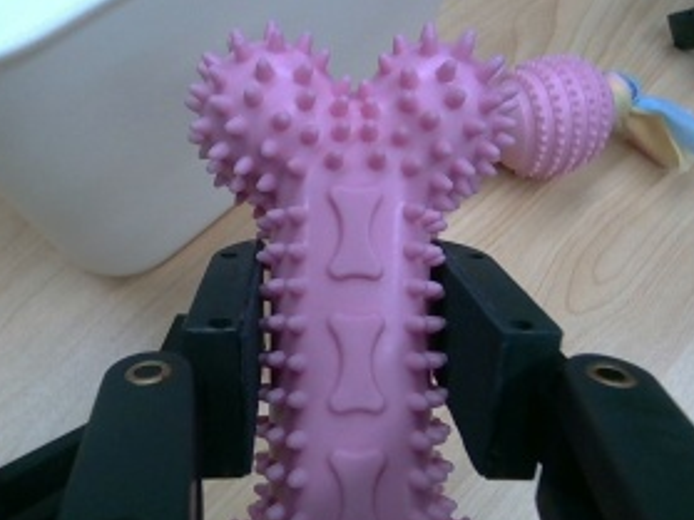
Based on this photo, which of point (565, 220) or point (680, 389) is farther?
point (565, 220)

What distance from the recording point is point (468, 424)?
82 millimetres

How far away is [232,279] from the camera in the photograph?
0.283ft

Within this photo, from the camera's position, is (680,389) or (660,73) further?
(660,73)

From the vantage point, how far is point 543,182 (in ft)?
0.956

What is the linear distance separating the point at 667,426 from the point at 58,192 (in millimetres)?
165

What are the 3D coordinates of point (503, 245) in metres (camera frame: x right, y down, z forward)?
(0.076, -0.007, 0.274)

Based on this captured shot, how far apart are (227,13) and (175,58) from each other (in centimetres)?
2.0

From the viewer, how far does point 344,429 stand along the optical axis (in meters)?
0.071

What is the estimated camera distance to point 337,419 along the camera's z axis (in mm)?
72

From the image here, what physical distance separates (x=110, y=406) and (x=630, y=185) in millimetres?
298

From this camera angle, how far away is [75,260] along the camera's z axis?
21.7cm

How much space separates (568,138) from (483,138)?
0.623ft

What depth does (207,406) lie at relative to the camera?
7.3 centimetres

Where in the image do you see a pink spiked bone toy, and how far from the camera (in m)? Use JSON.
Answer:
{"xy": [351, 292], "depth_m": 0.074}

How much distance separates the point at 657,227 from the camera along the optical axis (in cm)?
28.7

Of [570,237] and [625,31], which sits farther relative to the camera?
[625,31]

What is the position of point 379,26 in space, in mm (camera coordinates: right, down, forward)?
(14, -105, 243)
